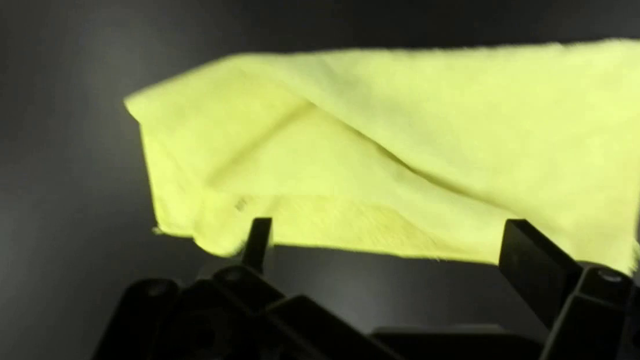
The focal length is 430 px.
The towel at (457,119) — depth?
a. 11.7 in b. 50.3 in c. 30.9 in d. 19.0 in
a
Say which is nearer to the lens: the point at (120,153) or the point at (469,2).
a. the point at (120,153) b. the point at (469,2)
b
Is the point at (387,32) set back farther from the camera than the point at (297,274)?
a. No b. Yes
a
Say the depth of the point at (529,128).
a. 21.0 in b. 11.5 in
b
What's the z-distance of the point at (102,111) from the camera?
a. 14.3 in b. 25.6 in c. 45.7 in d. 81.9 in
a
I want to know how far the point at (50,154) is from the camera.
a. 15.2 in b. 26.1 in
a
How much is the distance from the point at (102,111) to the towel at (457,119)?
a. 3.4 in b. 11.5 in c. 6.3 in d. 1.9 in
b
